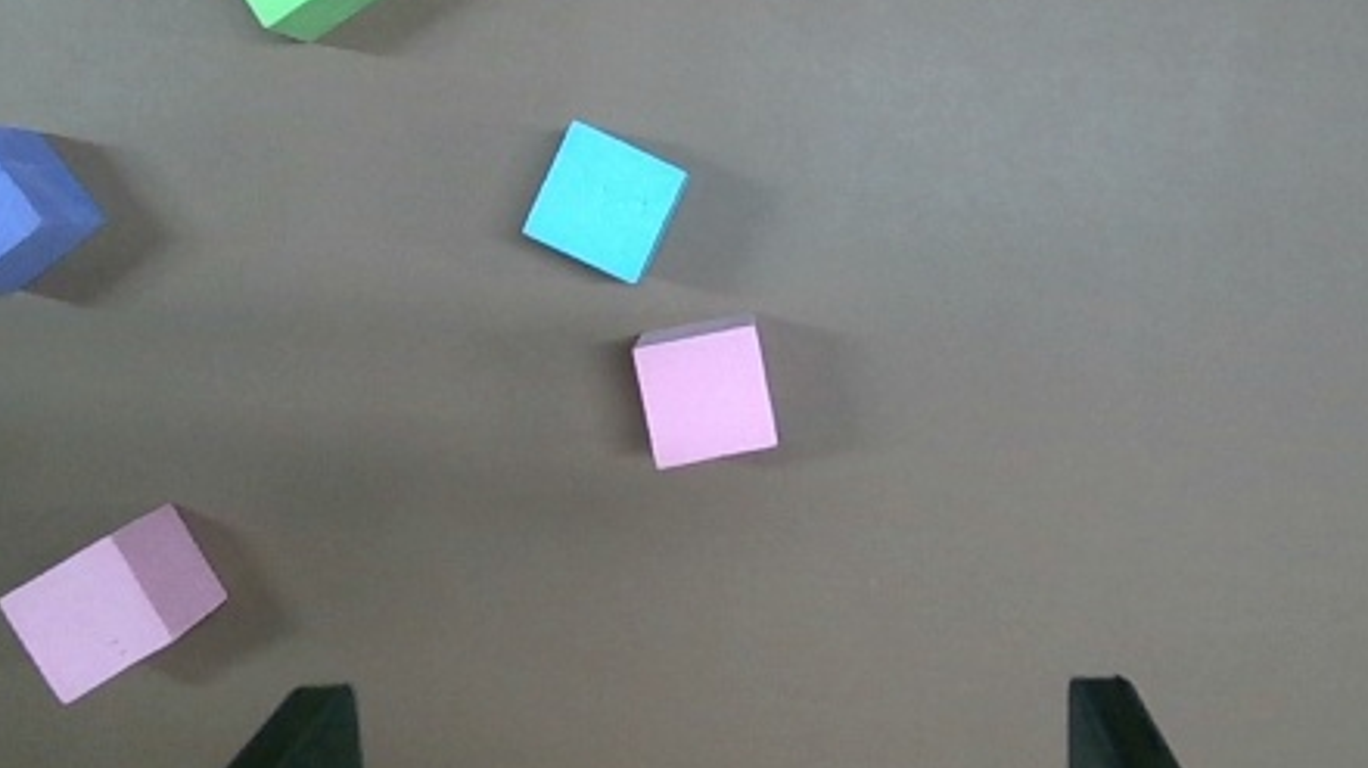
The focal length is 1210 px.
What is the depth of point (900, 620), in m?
0.642
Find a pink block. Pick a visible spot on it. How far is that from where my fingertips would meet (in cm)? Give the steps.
Where the fingertips would meet: at (717, 694), depth: about 16.4 cm
Pink block: at (122, 595), depth: about 56.9 cm
Ahead = object depth - fingertip depth = 56.9 - 16.4 = 40.5 cm
Right of the fingertips: about -31.0 cm
Down from the fingertips: about 10.2 cm
Straight-line distance = sqrt(ahead^2 + right^2 + down^2) = sqrt(40.5^2 + (-31.0)^2 + 10.2^2) = 52.0 cm
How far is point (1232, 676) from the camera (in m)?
0.648
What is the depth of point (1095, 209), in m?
0.635
